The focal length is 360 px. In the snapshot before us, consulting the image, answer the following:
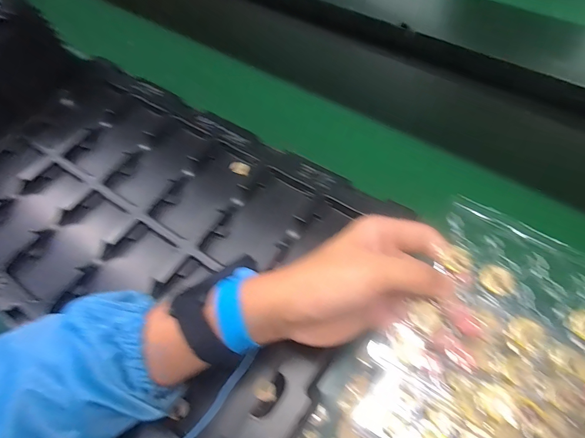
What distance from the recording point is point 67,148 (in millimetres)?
496

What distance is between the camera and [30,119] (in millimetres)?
519

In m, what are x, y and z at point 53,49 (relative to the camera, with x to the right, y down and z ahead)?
(-0.354, -0.251, 0.563)

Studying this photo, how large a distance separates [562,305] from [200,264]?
1.065 feet

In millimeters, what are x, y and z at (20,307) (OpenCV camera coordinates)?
(-279, 93, 376)

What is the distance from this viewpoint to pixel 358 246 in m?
0.249

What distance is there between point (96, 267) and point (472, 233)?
0.387 meters

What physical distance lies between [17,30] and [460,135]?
99.5cm

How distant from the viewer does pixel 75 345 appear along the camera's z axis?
257 mm

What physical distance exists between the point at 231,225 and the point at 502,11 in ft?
3.362

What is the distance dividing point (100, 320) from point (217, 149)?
0.268 meters

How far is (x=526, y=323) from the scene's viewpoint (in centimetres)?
23.6

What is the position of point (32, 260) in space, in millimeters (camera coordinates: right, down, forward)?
(-297, 50, 422)

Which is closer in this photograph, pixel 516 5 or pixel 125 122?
pixel 125 122

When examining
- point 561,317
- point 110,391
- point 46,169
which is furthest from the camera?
point 46,169

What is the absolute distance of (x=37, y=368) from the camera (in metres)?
0.260

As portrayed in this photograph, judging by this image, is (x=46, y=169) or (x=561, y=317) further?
(x=46, y=169)

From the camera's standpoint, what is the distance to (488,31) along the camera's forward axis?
3.285 ft

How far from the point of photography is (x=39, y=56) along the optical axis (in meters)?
0.555

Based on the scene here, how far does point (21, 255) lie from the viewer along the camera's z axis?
0.421 m

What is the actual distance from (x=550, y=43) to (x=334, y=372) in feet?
3.564

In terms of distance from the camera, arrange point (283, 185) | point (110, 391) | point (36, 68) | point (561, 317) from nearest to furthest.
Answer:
1. point (561, 317)
2. point (110, 391)
3. point (283, 185)
4. point (36, 68)

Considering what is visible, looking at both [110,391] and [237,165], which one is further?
[237,165]
